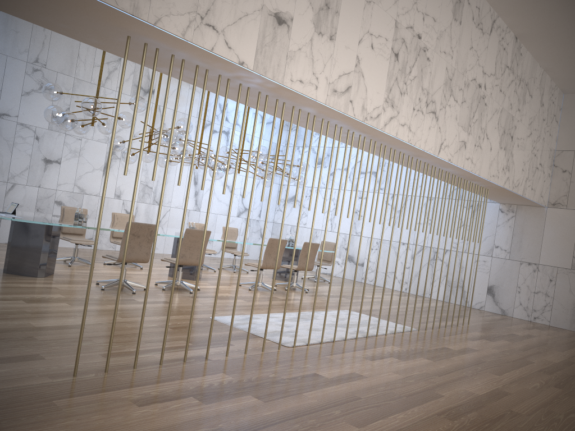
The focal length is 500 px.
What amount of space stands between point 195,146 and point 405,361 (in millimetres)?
3274

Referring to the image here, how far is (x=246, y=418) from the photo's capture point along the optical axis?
3251 millimetres

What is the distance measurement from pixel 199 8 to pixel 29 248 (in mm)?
4933

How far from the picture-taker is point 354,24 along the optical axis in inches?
199

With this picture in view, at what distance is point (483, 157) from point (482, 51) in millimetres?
1612

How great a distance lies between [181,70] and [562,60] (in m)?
7.98

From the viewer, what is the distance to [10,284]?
6.31 m

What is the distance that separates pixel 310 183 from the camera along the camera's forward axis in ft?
50.1

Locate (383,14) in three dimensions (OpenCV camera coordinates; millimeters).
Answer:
(1041, -2188, 5412)

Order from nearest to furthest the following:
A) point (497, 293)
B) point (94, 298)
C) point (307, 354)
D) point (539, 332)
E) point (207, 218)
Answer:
point (207, 218) → point (307, 354) → point (94, 298) → point (539, 332) → point (497, 293)

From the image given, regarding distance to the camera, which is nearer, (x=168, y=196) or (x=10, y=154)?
(x=10, y=154)

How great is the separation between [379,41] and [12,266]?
5.76m

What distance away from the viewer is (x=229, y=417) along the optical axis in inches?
127

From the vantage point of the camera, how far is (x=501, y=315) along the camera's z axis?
11.1m

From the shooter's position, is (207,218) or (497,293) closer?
(207,218)

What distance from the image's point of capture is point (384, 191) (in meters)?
6.33

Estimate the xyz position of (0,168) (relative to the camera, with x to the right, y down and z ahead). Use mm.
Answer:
(-5793, -957, 10043)

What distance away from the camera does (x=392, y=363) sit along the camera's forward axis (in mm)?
5261

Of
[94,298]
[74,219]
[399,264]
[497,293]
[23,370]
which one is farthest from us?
[399,264]

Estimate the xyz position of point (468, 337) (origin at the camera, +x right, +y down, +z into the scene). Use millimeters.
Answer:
(2743, 1855, 7565)

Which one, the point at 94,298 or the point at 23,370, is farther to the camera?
the point at 94,298

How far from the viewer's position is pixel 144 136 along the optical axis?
372 centimetres

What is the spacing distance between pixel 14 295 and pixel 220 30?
4007 millimetres
